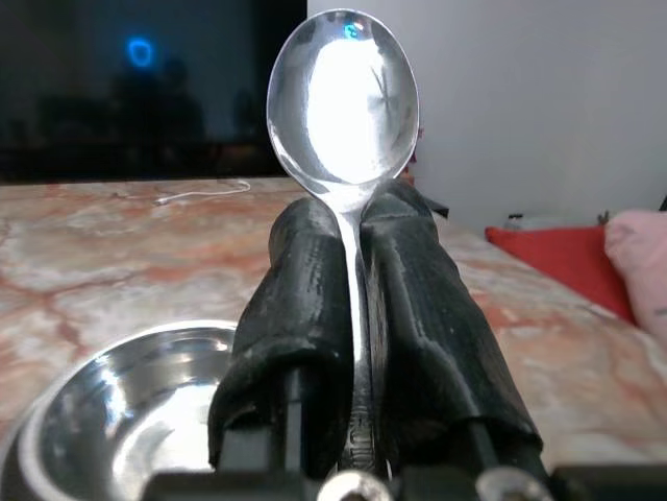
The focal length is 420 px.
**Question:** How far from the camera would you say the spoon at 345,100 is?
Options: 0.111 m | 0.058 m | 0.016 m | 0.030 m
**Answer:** 0.111 m

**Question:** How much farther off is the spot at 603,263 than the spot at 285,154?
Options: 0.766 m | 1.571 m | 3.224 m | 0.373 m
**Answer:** 0.766 m

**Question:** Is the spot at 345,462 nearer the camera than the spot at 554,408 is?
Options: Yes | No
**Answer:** Yes

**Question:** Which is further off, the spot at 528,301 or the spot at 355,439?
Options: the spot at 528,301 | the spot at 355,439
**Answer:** the spot at 528,301

